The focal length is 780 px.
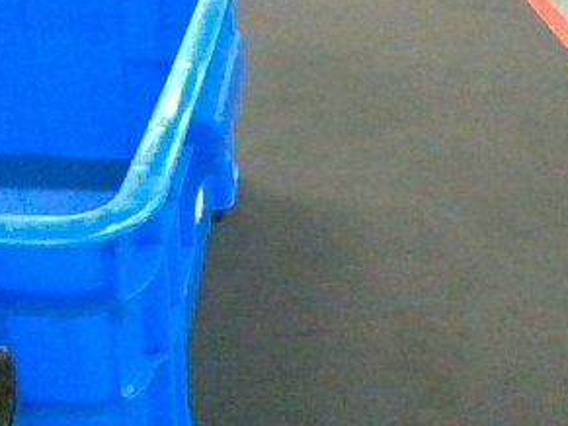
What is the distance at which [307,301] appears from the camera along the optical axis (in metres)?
0.469

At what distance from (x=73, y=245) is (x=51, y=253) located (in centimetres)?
1.3

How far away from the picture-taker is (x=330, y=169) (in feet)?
2.007

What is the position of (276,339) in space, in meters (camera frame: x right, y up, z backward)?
(-0.005, -0.070, -0.439)

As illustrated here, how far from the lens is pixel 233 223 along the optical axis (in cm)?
53.6

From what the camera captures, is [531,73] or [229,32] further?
[531,73]

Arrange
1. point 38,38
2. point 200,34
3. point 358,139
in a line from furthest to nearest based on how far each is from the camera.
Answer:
point 358,139
point 38,38
point 200,34

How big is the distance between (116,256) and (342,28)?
709mm

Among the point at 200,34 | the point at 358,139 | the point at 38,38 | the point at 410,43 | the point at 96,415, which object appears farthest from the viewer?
the point at 410,43

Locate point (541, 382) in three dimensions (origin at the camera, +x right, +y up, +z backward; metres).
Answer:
(0.136, -0.089, -0.419)

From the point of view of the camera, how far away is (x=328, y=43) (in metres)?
0.853

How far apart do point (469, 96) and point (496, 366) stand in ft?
1.233

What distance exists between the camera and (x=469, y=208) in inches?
22.40

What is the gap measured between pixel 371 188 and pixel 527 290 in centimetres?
14.8

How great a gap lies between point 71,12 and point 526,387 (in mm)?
357

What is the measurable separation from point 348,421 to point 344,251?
0.146 meters

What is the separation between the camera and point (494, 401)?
0.405 m

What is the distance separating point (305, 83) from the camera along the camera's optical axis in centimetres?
76.1

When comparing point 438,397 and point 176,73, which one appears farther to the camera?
point 438,397

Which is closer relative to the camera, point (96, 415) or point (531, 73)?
point (96, 415)

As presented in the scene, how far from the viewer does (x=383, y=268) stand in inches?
19.70

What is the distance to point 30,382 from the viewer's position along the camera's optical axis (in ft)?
0.847

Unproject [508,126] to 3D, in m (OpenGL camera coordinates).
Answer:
(0.197, 0.076, -0.694)
